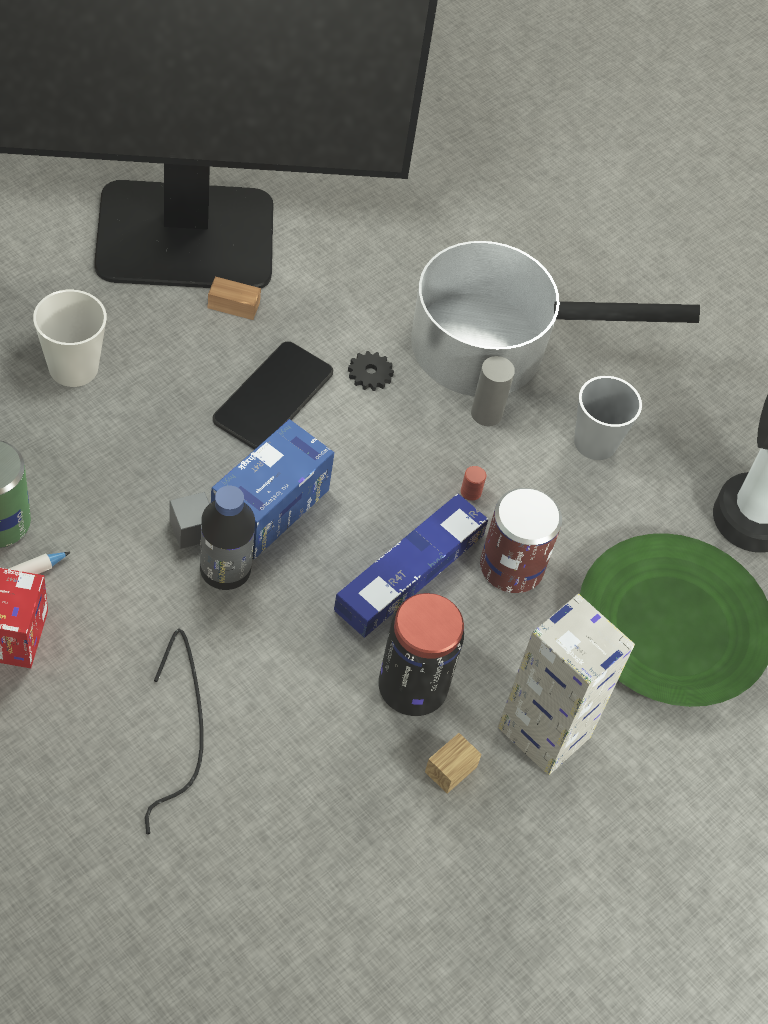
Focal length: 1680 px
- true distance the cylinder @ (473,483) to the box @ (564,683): 0.36m
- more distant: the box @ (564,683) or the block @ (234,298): the block
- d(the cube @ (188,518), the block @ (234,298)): 0.33m
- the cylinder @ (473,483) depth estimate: 1.93m
